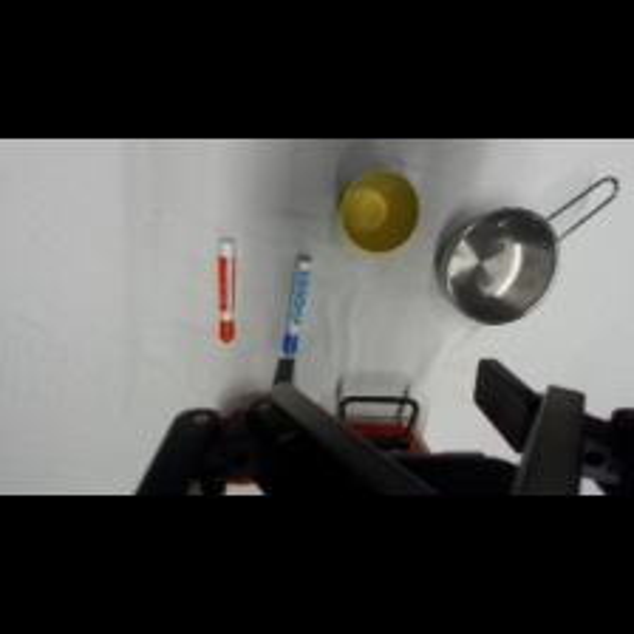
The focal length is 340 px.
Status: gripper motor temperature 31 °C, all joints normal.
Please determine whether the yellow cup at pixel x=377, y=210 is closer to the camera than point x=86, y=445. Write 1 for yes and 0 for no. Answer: 1
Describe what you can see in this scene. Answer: A white cloth-like surface holds a red and white marker, a blue and white marker, a yellow cup and a shiny metal pan. Black gripper parts cover much of the bottom of the view, partly hiding some red items behind them.
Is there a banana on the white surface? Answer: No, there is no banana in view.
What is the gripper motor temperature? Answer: 31 °C
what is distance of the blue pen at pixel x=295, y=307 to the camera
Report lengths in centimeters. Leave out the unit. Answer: 43.1
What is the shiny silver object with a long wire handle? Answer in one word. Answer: Pan
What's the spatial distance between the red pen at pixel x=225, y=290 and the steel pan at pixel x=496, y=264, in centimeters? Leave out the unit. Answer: 35.1
